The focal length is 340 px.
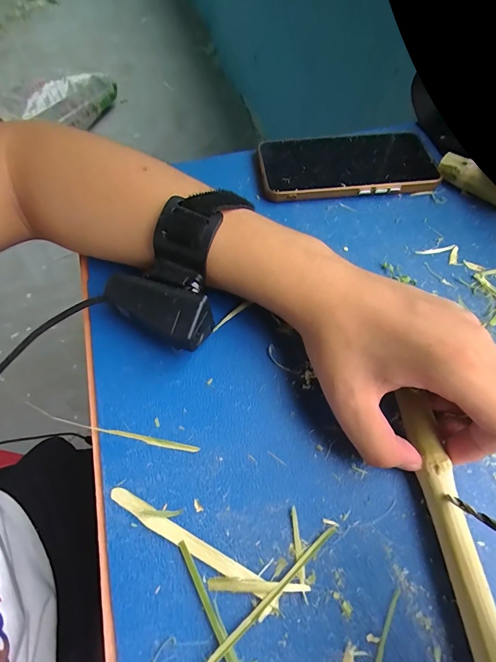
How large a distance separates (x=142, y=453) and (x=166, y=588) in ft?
0.22

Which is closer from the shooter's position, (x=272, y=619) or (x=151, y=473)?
(x=272, y=619)

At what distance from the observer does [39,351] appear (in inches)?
44.29

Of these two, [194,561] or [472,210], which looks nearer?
[194,561]

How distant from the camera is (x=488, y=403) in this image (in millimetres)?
158

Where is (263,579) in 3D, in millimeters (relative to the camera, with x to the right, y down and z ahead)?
(8, 127, 174)

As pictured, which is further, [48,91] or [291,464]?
[48,91]

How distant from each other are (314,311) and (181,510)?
0.443ft

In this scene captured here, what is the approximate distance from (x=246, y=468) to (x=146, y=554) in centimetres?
6.7

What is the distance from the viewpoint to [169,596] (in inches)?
6.74

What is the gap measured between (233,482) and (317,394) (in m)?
0.07

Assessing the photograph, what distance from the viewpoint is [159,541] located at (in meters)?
0.18

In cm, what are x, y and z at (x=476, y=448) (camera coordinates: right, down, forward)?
(11.9, 6.1, 17.7)

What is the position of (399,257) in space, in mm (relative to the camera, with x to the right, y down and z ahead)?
(124, -60, 276)

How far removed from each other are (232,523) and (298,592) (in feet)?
0.15

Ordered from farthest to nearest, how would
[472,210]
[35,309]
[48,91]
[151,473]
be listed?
1. [48,91]
2. [35,309]
3. [472,210]
4. [151,473]

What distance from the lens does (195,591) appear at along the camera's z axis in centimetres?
17.2

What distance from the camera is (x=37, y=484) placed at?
1.542 ft

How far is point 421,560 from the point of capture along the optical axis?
0.594ft

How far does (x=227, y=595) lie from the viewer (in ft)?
0.56

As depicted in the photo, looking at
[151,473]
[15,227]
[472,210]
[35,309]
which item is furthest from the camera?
[35,309]

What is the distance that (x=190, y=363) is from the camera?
0.23 metres

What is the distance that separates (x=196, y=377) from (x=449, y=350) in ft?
0.48
